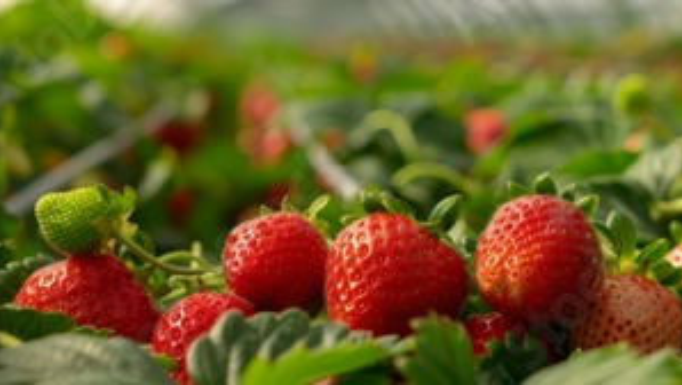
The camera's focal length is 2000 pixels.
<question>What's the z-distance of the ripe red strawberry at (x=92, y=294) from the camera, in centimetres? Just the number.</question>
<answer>51.8</answer>
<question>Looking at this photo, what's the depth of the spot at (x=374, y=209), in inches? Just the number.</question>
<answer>20.4</answer>
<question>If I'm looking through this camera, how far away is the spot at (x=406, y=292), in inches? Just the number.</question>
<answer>19.5</answer>
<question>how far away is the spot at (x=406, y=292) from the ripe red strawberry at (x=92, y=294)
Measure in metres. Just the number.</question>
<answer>0.086</answer>
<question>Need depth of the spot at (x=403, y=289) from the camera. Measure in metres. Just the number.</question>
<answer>0.495</answer>
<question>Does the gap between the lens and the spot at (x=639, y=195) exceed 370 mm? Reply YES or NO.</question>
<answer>YES</answer>
